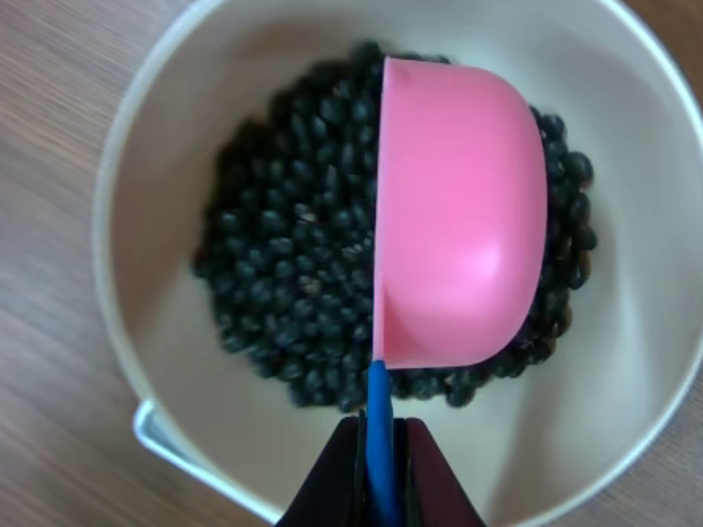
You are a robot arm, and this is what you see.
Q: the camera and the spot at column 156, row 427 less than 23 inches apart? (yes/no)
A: yes
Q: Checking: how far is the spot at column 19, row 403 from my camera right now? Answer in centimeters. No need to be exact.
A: I'd estimate 29 centimeters.
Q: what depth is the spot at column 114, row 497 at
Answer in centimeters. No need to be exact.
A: About 28 centimeters.
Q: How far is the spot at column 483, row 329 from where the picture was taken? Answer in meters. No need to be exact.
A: The spot at column 483, row 329 sits about 0.11 meters away.
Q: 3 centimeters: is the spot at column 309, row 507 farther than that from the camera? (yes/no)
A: yes
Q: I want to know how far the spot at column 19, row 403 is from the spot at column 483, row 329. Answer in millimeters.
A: roughly 280 millimeters
